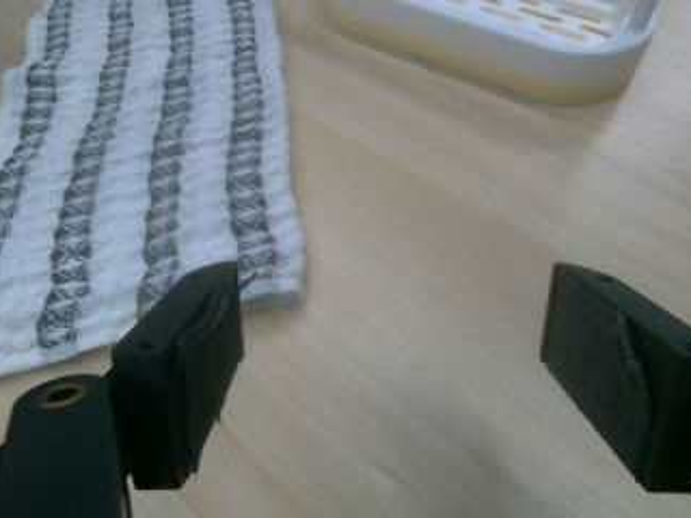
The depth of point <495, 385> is 0.138 meters.
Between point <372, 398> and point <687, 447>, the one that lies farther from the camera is point <372, 398>.
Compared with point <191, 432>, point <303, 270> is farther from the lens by 0.096 meters.
